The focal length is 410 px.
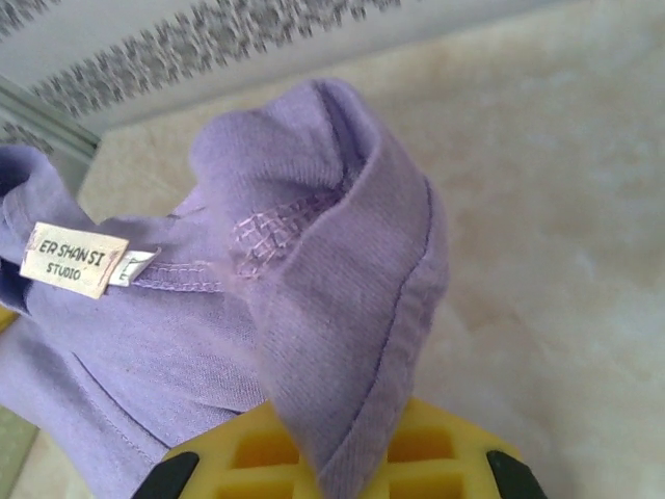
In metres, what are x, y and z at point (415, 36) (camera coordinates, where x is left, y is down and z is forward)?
(-0.077, -0.202, 0.377)

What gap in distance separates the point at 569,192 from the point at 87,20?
51.2cm

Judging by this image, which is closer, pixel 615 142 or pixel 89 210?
pixel 615 142

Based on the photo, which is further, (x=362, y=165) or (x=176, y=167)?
(x=176, y=167)

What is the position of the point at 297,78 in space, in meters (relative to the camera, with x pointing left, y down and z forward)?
(0.039, -0.195, 0.454)

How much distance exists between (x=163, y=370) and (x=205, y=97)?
48.7cm

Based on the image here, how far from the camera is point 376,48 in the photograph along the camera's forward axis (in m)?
0.399

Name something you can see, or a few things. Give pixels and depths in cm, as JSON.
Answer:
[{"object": "neck label", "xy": [73, 260], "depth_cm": 11.6}]

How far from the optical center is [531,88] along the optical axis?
300 millimetres

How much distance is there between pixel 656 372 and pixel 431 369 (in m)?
0.117

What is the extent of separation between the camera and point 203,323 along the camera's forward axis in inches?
4.61

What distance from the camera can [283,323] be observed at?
0.227 feet

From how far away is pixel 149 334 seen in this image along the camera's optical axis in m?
0.124

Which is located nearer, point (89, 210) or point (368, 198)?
point (368, 198)

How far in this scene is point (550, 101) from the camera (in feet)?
0.947

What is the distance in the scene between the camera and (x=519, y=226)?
0.881ft

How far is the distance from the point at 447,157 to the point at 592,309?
148 mm

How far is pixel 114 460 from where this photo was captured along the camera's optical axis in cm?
13.3
